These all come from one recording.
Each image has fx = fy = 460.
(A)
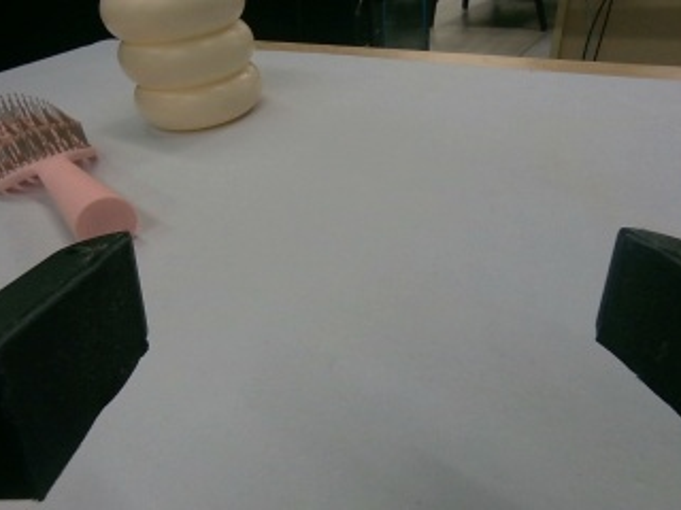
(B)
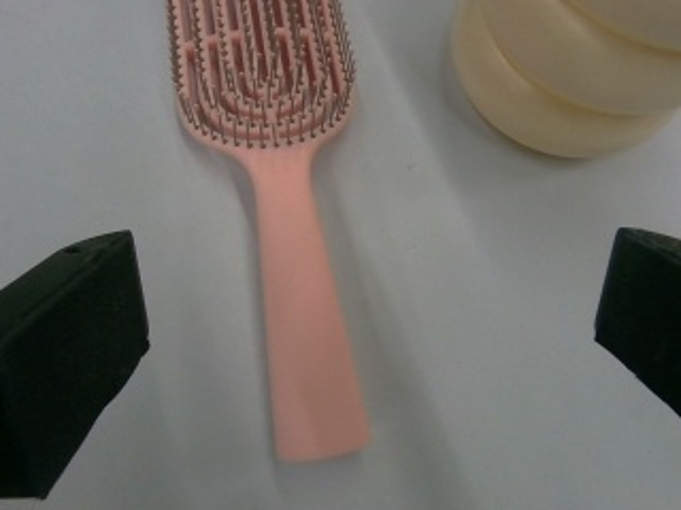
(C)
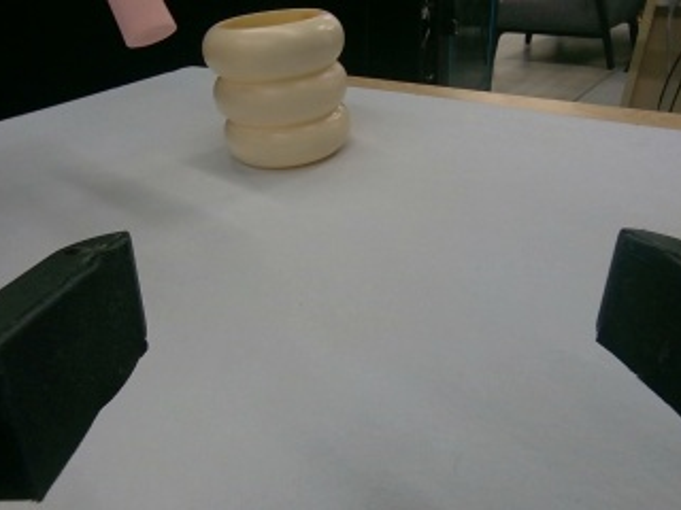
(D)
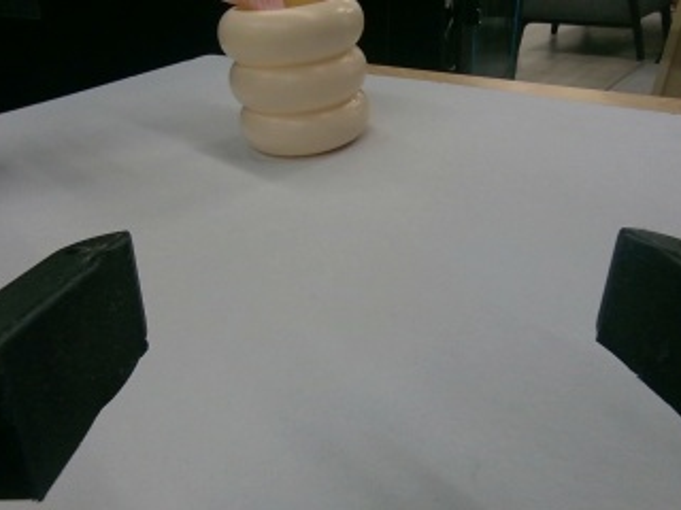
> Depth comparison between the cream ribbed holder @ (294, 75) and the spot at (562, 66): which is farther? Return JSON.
{"result": "spot at (562, 66)"}
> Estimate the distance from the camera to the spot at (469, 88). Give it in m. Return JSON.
{"result_m": 0.444}
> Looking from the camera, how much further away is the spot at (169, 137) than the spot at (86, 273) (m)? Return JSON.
{"result_m": 0.341}
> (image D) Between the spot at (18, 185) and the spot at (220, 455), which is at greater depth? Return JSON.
{"result": "spot at (18, 185)"}
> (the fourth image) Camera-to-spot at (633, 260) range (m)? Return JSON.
{"result_m": 0.082}
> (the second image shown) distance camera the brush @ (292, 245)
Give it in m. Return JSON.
{"result_m": 0.157}
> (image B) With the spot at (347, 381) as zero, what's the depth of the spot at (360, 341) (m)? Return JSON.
{"result_m": 0.028}
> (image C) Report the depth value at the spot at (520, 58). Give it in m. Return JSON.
{"result_m": 3.341}
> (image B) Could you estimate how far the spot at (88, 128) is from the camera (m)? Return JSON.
{"result_m": 0.185}
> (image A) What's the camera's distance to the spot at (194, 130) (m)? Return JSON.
{"result_m": 0.360}
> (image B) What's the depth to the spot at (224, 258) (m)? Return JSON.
{"result_m": 0.177}
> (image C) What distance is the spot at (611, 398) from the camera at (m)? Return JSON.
{"result_m": 0.164}
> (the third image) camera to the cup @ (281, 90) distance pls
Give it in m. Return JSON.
{"result_m": 0.319}
